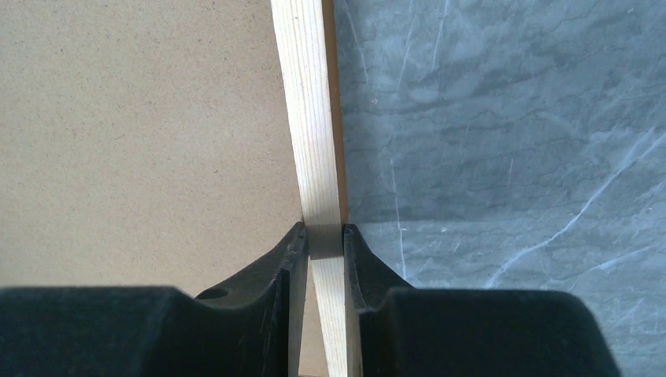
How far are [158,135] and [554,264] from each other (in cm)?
18.5

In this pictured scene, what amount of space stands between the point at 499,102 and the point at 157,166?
14.1 cm

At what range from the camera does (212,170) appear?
14.7 cm

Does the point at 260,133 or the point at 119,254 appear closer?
the point at 260,133

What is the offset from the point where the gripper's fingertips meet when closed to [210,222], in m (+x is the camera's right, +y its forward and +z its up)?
(-0.056, 0.013, 0.002)

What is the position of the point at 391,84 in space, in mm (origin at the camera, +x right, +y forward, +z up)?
(19, 123, 37)

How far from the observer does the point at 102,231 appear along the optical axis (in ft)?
0.566

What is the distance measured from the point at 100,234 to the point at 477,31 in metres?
0.195

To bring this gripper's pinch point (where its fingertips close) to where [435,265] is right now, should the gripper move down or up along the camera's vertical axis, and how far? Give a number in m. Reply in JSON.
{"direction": "down", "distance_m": 0.020}

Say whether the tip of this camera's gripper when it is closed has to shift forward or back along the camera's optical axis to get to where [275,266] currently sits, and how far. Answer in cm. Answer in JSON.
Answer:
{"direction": "back", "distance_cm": 5.6}

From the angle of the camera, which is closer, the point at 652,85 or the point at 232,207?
the point at 652,85

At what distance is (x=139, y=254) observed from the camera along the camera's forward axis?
0.586ft

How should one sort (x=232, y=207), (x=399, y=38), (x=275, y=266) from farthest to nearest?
(x=232, y=207)
(x=399, y=38)
(x=275, y=266)

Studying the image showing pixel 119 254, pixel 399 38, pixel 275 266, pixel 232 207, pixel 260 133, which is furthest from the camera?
pixel 119 254

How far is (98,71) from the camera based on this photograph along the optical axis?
0.423 ft

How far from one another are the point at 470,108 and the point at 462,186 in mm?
34

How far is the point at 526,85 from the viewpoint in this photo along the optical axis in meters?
0.117

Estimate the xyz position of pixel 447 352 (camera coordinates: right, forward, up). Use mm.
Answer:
(10, 30, -15)

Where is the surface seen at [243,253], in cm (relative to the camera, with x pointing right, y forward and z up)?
(-4.8, 17.0, -3.3)

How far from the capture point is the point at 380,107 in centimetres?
12.8

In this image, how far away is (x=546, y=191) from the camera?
13.8 cm

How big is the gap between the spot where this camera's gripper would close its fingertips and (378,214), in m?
0.025

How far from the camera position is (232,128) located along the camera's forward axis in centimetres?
13.6

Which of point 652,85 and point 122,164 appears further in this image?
point 122,164

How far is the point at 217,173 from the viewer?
0.148 m

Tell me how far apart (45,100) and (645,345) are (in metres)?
0.308

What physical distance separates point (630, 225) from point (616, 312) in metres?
0.056
